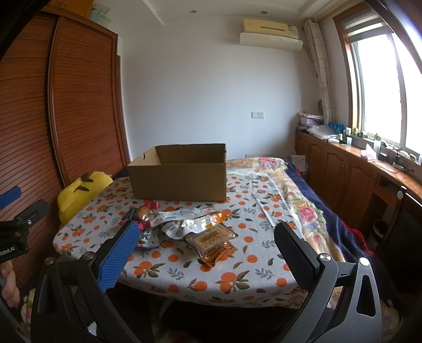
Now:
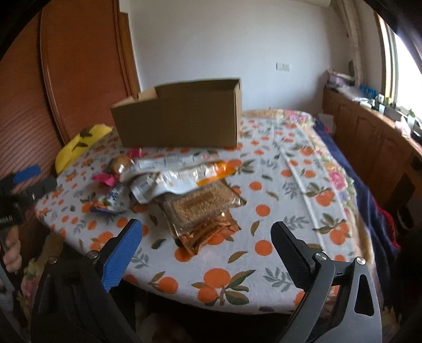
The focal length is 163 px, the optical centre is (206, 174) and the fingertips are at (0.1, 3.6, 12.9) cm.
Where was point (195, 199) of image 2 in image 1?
[207, 235]
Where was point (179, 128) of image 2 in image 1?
[184, 187]
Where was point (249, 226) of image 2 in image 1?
[242, 248]
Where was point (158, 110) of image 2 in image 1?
[165, 173]
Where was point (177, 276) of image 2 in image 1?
[205, 280]
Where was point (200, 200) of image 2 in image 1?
[210, 236]
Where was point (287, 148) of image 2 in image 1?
[261, 198]
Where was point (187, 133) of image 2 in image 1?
[190, 191]
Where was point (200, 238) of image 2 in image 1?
[215, 256]
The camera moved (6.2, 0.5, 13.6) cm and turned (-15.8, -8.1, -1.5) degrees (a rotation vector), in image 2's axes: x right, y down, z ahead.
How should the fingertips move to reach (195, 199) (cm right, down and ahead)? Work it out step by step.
In image 1: (207, 235)
Lens distortion: small
With the camera's turn undone = (207, 235) rotated by (15.8, 8.1, 1.5) degrees = (229, 188)
Disparity in x = 229 − 195 = 34 px
Pixels from centre = 229 − 206 = 23 px
Depth = (focal length × move right − pixels from centre × move ahead) ÷ disparity = (163 × 6.2 − 23 × 13.6) ÷ 34 = (1010.6 − 312.8) ÷ 34 = 697.8 ÷ 34 = 20.5 cm
Right of the camera = (x − centre x) × depth ÷ focal length = (195 − 206) × 20.5 ÷ 163 = -1.4 cm
Down from the camera = (y − centre y) × depth ÷ focal length = (199 − 174) × 20.5 ÷ 163 = 3.1 cm
From the fingertips = (right, down, depth) − fingertips = (-1.4, 3.1, 20.5) − (0.1, 3.6, 12.9) = (-1.5, -0.5, 7.6) cm
Would closing now pinch that exact spot? no
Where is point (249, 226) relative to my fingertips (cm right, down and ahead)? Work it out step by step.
In image 1: (242, 248)
Lens distortion: too large to triangulate
Estimated depth ≈ 18.9 cm
Right of the camera ≈ 5.4 cm
Down from the camera ≈ 6.4 cm
From the fingertips = (right, down, depth) − fingertips = (5.4, 6.4, 18.9) − (0.1, 3.6, 12.9) = (5.3, 2.8, 6.0) cm
Would closing now pinch that exact spot? no
